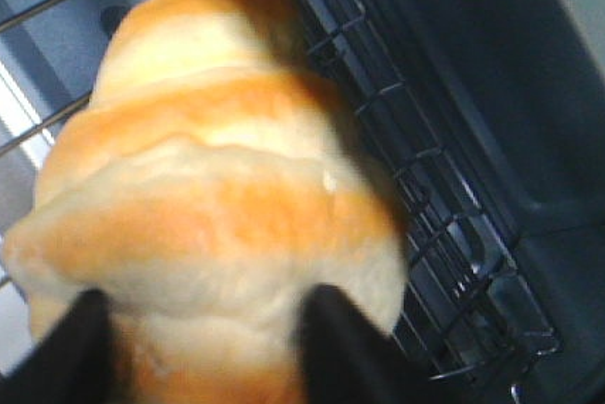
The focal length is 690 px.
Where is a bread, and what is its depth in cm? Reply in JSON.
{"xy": [210, 189], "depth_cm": 10.9}
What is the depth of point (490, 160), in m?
0.30
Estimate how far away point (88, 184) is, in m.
0.12
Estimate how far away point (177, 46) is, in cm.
13.4
